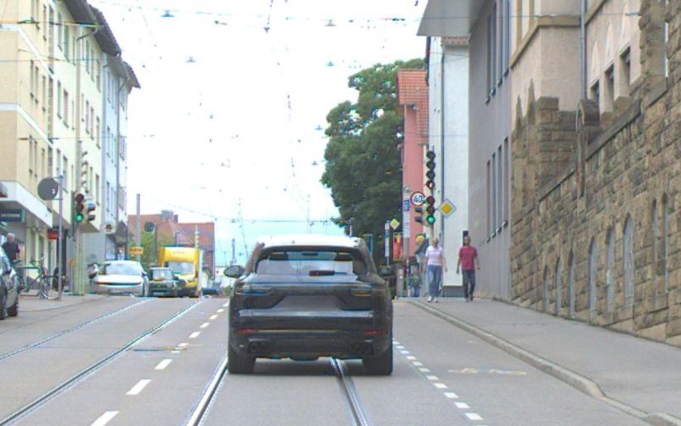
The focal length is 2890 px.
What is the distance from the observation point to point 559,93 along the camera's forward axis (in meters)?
65.8

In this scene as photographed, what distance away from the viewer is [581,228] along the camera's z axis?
6037cm

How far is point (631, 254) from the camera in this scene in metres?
51.2

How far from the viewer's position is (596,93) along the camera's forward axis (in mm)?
64737

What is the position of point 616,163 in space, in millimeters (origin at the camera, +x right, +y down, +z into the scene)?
(5153, -929, 54052)

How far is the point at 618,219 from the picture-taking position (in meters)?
53.2

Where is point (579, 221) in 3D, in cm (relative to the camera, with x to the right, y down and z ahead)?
(505, 17, 6109)

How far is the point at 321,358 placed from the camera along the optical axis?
34.2 meters

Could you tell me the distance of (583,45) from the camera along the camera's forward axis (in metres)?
64.8

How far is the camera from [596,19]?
64.9m

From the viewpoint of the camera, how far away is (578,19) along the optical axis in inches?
2552
